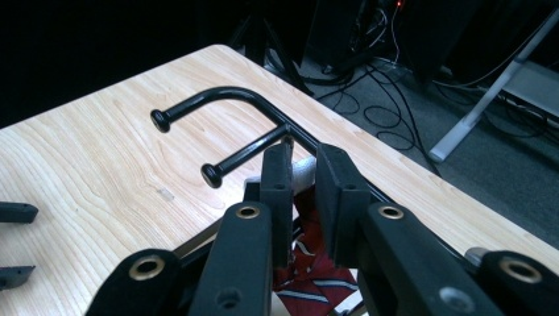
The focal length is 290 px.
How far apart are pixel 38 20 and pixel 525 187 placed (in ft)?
6.01

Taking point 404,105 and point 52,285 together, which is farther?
point 404,105

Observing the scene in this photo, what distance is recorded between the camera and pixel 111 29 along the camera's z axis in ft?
2.87

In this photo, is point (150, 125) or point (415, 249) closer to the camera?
point (415, 249)

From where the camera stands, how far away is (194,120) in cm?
41.5

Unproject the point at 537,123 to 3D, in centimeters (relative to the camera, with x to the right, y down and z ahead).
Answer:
(140.7, -19.4, 154.3)

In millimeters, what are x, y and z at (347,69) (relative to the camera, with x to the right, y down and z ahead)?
(373, -486, 1544)

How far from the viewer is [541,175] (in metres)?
1.29

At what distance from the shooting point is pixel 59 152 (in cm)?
35.9

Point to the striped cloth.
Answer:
[318,273]

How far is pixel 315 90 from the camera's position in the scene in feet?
5.06

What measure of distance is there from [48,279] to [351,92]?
1.50 meters

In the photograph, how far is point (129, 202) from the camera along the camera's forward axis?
1.057ft

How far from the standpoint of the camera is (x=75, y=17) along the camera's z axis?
2.563ft

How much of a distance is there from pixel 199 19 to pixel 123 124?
36.25 inches

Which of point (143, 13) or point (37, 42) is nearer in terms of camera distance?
point (37, 42)

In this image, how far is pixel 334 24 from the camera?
1.40m

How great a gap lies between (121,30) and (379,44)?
134.6cm
